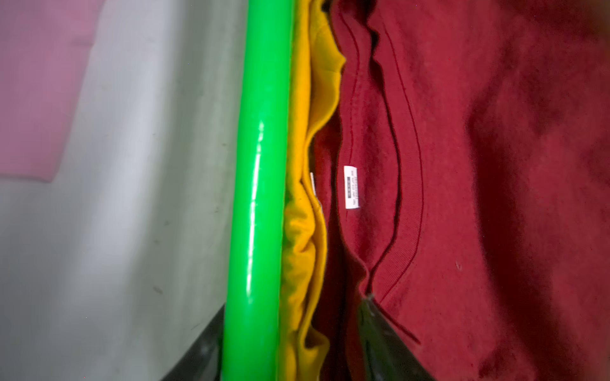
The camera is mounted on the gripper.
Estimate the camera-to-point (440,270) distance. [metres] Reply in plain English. It's about 0.146 m away.
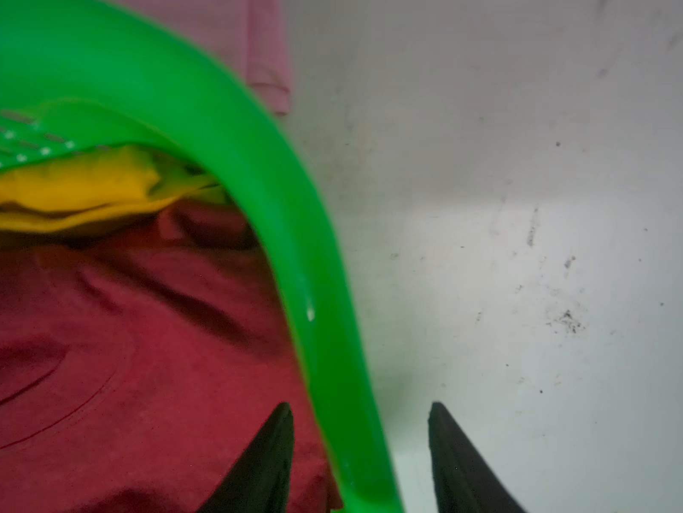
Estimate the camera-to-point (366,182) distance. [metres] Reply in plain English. It's about 0.154 m away.
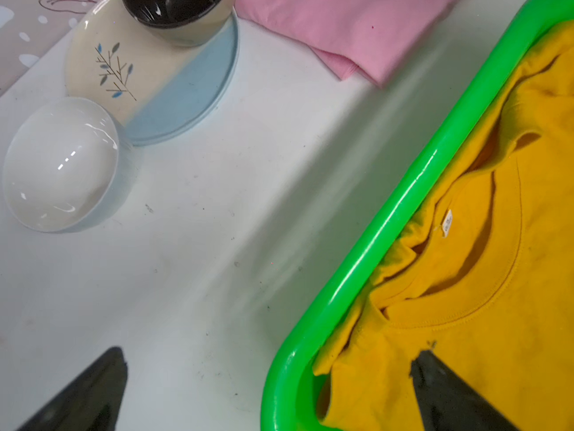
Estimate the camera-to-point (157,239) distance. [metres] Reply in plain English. It's about 0.298 m away.
